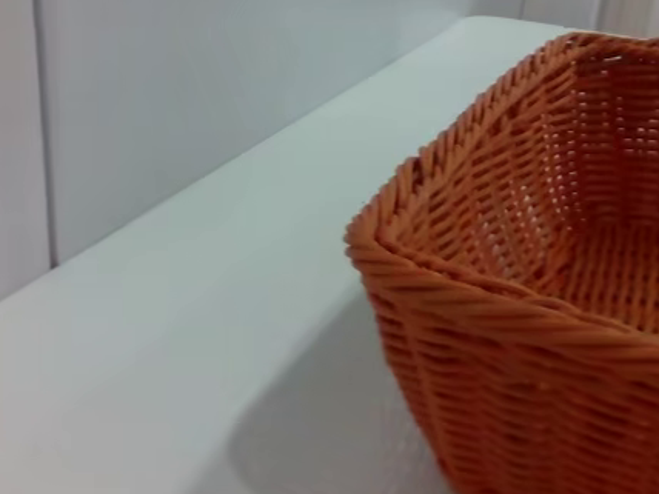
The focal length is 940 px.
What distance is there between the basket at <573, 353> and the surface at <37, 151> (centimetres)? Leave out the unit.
26.1
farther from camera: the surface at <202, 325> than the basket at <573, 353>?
Yes
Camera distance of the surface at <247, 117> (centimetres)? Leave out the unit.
56.8
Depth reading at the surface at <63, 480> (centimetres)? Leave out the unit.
32.5
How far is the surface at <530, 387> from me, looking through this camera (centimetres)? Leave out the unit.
26.4
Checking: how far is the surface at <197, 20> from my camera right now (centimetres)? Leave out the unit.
49.2
